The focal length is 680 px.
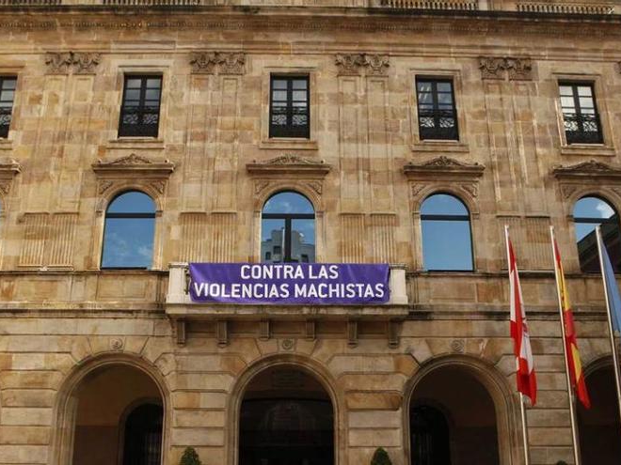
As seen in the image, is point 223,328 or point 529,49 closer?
point 223,328

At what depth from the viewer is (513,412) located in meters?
18.3

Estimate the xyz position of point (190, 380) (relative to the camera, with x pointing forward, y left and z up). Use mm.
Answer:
(18148, 3218, -3987)

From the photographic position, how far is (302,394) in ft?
71.0

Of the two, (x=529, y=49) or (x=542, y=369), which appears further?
(x=529, y=49)

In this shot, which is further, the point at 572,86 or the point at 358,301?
the point at 572,86

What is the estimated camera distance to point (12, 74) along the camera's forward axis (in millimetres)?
21435

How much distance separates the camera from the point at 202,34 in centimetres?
2180

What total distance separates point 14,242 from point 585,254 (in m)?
16.6

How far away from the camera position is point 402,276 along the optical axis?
18.5m

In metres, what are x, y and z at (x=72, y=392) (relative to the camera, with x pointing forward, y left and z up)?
(18.38, 6.48, -4.37)

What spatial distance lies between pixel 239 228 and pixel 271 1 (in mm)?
8060

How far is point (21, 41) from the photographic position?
70.9ft

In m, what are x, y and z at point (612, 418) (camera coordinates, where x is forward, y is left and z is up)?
(21.03, -9.20, -5.69)

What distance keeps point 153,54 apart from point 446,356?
12974 mm

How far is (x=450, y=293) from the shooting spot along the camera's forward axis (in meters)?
19.3

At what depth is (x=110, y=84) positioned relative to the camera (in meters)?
21.2

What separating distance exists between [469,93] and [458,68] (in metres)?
0.99

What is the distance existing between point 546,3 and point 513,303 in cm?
1174

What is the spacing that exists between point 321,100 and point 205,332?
26.3 feet

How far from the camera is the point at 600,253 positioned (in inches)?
649
